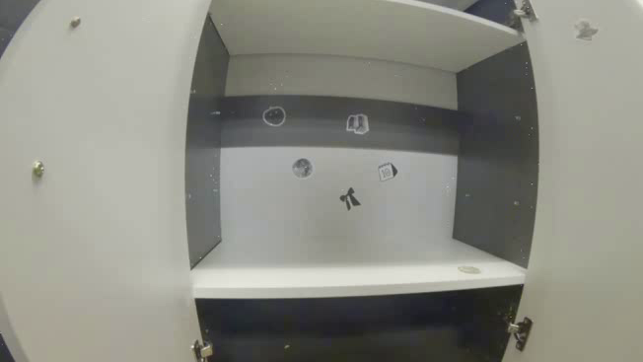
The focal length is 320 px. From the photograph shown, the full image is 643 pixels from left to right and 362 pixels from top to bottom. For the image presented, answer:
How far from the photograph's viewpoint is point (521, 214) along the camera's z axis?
1.408ft

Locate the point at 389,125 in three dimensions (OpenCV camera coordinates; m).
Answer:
(0.137, -0.134, 0.639)

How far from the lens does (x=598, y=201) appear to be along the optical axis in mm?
278

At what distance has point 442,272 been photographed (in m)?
0.39

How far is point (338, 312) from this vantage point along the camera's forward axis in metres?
0.60

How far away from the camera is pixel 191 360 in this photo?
0.28m

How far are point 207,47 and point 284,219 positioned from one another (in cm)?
39.2

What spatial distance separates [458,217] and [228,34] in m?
0.62

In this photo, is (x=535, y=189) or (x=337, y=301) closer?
(x=535, y=189)

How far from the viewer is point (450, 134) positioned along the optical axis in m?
0.66

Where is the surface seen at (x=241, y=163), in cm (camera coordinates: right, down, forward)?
(-15.5, -4.3, 59.9)

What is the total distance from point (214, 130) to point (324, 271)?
345 millimetres

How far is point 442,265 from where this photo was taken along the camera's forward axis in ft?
1.41

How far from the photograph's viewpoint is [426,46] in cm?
55.5

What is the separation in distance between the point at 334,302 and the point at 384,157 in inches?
13.98

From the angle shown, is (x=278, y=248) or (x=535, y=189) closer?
(x=535, y=189)

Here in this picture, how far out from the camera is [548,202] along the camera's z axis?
0.37 m

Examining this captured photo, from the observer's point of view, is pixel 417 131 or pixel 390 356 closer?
pixel 390 356

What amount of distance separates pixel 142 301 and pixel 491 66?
2.262ft

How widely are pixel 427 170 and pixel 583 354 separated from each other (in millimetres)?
503

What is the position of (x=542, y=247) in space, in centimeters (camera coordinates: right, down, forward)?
(32.0, 9.0, 36.5)
